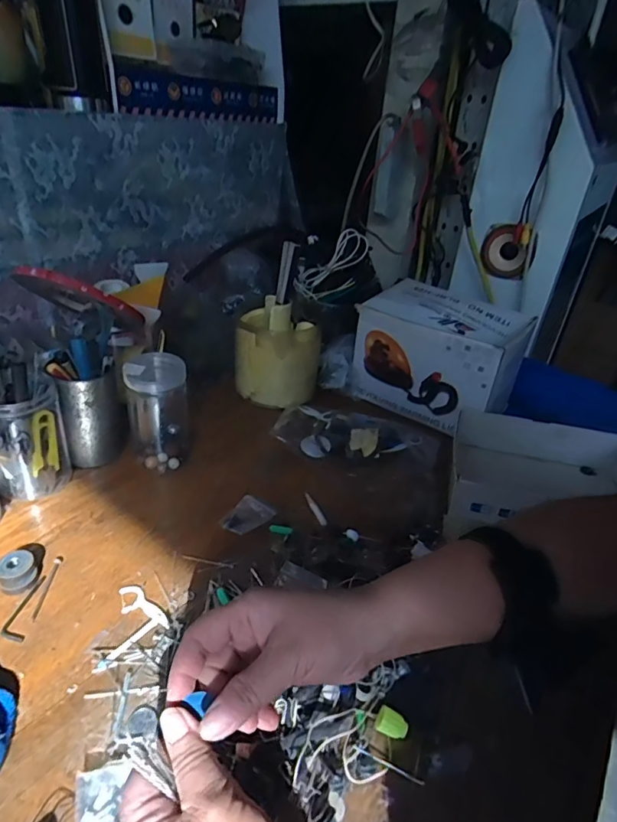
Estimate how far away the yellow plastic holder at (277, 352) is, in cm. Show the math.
Endpoints: (274, 295), (274, 408)
Physical span ≈ 16.1 cm
Apparent span = 408 - 295 = 113 px
Focal length ≈ 480 px
Depth = focal length · physical span / apparent span = 480 · 16.1 / 113 = 68.4 cm
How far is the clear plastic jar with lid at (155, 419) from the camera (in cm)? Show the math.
Endpoints: (150, 352), (169, 470)
Physical span ≈ 13.4 cm
Apparent span = √((169 - 150)² + (470 - 352)²) = 120 px
Depth = focal length · physical span / apparent span = 480 · 13.4 / 120 = 53.6 cm
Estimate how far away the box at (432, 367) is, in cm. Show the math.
Endpoints: (355, 331), (514, 384)
Physical span ≈ 23.7 cm
Apparent span = √((514 - 355)² + (384 - 331)²) = 168 px
Depth = focal length · physical span / apparent span = 480 · 23.7 / 168 = 67.7 cm
